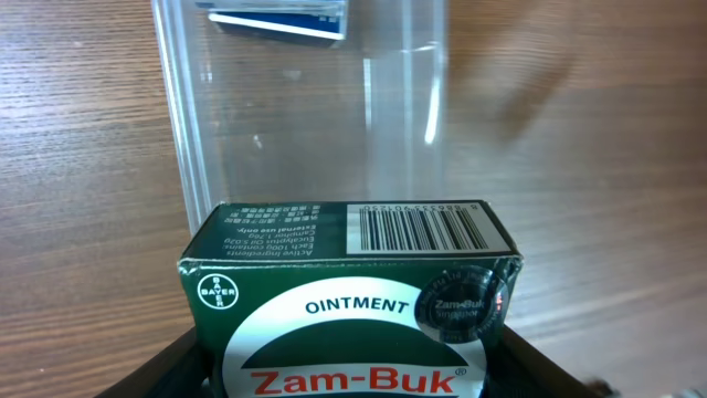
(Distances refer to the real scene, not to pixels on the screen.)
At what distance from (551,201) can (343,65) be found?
0.237 m

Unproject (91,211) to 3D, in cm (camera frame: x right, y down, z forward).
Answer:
(-18.0, 0.8, 24.2)

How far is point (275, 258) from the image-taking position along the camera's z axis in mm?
67

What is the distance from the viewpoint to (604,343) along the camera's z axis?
41.1 centimetres

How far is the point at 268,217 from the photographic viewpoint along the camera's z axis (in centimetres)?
8.0

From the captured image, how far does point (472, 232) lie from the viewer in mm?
73

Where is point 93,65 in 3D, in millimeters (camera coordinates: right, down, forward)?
(-167, -85, 226)

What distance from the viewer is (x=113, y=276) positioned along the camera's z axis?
0.254m

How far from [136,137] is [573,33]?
362 millimetres

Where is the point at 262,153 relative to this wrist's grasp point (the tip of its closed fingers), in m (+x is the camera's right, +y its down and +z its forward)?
(-0.067, -0.068, 0.169)

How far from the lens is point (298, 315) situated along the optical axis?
69mm

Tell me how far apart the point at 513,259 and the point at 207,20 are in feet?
0.820

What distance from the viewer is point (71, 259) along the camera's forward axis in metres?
0.245

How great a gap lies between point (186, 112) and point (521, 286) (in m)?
0.339

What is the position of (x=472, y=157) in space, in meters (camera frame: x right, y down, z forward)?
(0.102, -0.037, 0.311)

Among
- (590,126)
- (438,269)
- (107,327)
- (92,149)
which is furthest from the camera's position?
(590,126)

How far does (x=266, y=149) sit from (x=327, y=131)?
4.8 cm

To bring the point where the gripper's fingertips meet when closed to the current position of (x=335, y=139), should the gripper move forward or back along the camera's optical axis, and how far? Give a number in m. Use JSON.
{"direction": "forward", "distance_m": 0.181}

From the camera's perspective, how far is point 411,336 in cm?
7.1

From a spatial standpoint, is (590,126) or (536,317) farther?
(536,317)

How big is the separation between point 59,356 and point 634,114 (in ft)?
1.757

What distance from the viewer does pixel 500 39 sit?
0.295m

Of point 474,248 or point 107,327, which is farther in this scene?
point 107,327

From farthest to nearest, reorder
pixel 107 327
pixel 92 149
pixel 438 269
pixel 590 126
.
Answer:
pixel 590 126
pixel 107 327
pixel 92 149
pixel 438 269

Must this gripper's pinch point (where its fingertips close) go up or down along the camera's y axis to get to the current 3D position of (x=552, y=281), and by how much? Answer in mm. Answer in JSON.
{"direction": "down", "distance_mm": 50}

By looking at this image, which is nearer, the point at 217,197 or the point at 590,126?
the point at 217,197

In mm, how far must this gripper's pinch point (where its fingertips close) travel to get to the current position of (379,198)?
206
